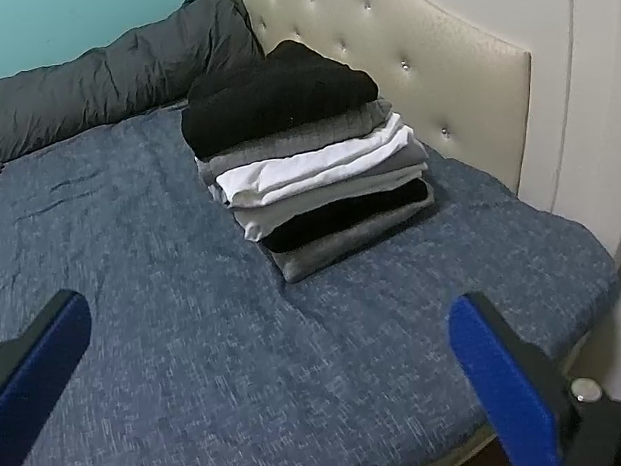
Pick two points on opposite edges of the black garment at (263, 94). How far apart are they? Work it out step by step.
Physical span: about 20.7 cm
Edge pixels: (181, 123), (347, 65)
Span in the image = sqrt((347 - 181)^2 + (123 - 65)^2) = 176 px
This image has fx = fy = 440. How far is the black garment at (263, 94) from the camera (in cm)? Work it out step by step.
Depth = focal length * physical span / span in the image = 440 * 20.7 / 176 = 51.8 cm
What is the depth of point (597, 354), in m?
0.591
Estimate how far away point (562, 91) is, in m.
0.477
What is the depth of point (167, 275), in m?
0.618
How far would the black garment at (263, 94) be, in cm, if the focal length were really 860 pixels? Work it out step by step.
Depth = focal length * physical span / span in the image = 860 * 20.7 / 176 = 101.1 cm
